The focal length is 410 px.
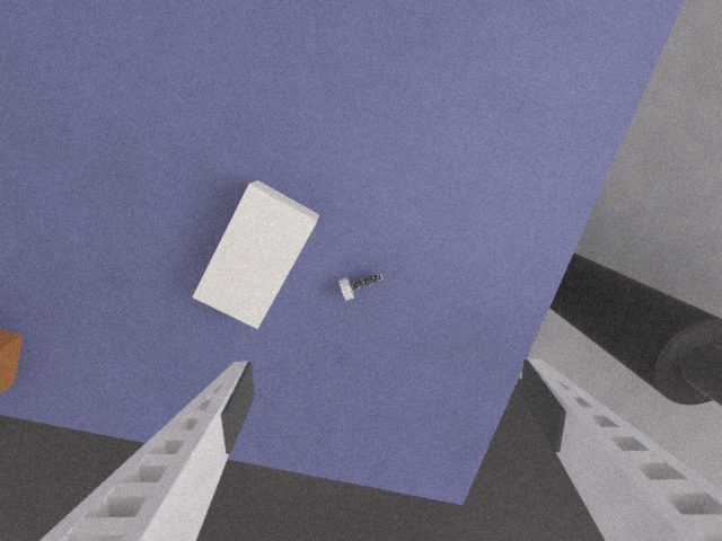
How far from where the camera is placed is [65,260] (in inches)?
13.64

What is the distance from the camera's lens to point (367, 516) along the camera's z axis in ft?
5.121

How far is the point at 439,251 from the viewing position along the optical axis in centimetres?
35.9

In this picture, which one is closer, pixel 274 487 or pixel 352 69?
pixel 352 69

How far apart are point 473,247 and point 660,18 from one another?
8.73 inches

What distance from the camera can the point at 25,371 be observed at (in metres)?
0.373

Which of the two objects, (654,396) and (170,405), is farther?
(654,396)

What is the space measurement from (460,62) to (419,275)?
17.4 centimetres

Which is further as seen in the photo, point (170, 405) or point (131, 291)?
point (170, 405)

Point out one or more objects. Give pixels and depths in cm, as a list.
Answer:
- bolt [355, 284]: 35.1 cm
- block [255, 254]: 31.8 cm

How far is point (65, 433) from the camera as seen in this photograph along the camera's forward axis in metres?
1.397

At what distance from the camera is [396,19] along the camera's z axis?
0.306m

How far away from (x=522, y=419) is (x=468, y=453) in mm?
1196

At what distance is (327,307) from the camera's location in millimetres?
369

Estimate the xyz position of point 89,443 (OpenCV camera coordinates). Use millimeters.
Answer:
(-936, 597, 1413)

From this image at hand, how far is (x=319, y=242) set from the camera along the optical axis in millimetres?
352

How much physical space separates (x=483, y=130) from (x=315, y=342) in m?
0.233

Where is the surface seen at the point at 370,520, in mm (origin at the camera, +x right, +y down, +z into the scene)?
(37, 955, 1566)
